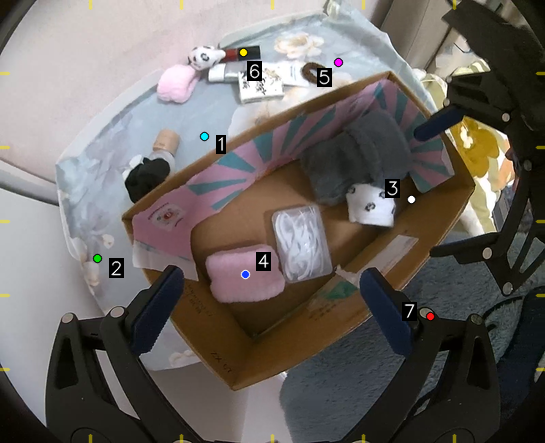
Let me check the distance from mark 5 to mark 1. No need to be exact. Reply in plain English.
Estimated: 311 millimetres.
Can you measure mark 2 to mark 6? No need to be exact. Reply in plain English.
404 millimetres
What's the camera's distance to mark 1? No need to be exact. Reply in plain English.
That's 259 millimetres.
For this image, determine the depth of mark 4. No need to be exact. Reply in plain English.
I'd estimate 205 millimetres.
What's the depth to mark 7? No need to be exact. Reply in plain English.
61 millimetres, roughly.
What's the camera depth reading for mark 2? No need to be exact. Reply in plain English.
That's 221 millimetres.
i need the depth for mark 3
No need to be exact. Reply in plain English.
About 242 millimetres.
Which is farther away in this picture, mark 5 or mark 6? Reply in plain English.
Mark 5.
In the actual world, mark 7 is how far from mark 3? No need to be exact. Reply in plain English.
I'd say 236 millimetres.
